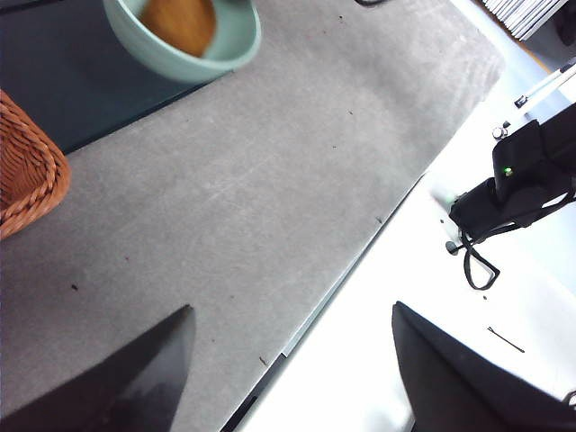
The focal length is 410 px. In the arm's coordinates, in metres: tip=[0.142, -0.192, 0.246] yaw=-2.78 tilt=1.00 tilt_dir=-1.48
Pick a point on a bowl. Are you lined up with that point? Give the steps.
Bowl: pixel (235, 44)
Spot straight below the gripper: (177, 418)
Gap right in the image ≈ -0.006 m (as if seen from straight overhead; perspective puts the point's pixel right of the landing spot)
Gap up in the image ≈ 0.322 m
Image right, in the arm's axes = (cos(yaw), sin(yaw)) = (cos(-2.78), sin(-2.78)) = (-0.935, -0.354)
Image up, in the arm's axes = (-sin(yaw), cos(yaw)) = (0.354, -0.935)
Move = gap right × image right + gap up × image up = -0.006 × (-0.935, -0.354) + 0.322 × (0.354, -0.935) = (0.120, -0.299) m
New position = tip + move = (0.142, -0.192) + (0.120, -0.299) = (0.262, -0.491) m
Length of the move = √(0.120² + (-0.299)²) = 0.322 m
Lined up (within 0.02 m)? 0.322 ≥ 0.02, so no
